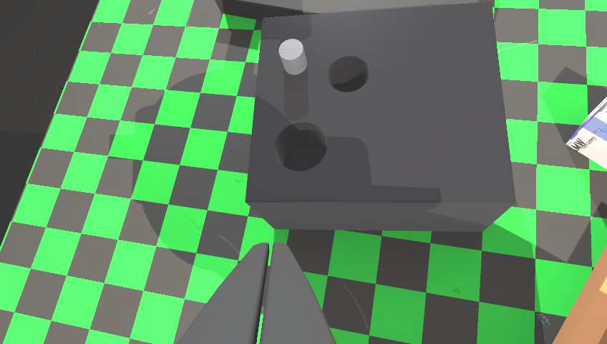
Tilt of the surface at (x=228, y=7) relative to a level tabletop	90°
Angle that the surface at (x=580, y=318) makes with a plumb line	1°
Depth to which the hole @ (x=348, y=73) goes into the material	2 centimeters
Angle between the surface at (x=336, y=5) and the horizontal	0°
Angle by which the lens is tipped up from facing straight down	22°
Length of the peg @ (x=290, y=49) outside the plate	1 centimeter
